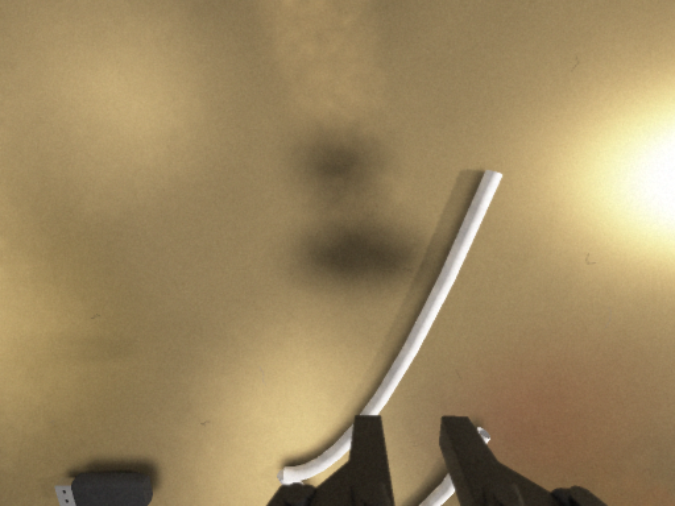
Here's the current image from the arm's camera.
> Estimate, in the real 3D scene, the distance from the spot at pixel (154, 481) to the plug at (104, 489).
0.9 inches
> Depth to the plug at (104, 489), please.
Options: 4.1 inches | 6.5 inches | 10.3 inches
6.5 inches
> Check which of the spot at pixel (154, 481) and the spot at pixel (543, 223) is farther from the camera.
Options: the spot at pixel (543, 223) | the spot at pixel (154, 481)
the spot at pixel (154, 481)
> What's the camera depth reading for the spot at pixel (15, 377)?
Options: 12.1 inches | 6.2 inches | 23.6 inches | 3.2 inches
6.2 inches
